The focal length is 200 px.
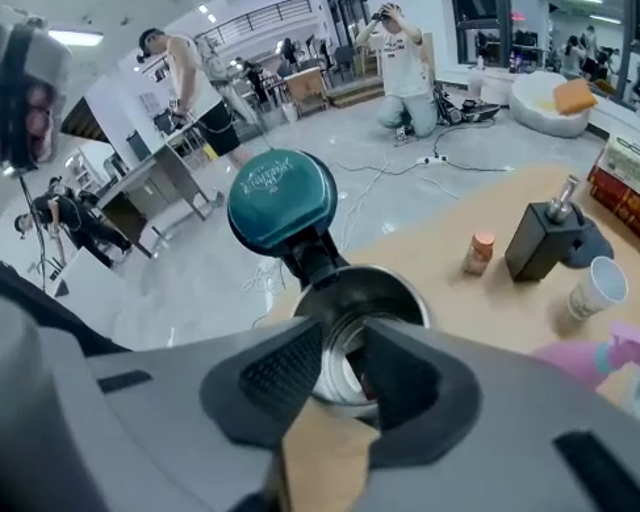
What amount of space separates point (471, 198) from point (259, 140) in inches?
140.63

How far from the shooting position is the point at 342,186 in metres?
1.423

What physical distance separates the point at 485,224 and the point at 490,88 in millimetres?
2728

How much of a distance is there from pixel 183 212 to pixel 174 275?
3.274 ft

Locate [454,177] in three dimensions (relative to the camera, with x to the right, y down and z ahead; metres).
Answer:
(0.871, -0.497, 1.044)

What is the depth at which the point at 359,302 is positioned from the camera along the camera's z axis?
15.2 centimetres

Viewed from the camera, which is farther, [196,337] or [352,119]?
[352,119]

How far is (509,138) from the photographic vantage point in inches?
41.34

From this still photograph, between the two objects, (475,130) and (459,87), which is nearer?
(475,130)

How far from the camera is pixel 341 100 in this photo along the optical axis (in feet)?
9.183

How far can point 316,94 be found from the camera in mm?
2837

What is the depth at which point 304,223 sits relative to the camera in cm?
13.6

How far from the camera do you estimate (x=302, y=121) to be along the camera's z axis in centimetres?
295.2

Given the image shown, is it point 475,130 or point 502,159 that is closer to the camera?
point 502,159

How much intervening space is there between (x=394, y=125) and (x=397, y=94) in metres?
0.300

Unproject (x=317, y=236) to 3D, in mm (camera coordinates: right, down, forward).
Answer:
(-2, -14, 144)

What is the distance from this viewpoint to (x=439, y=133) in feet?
4.618
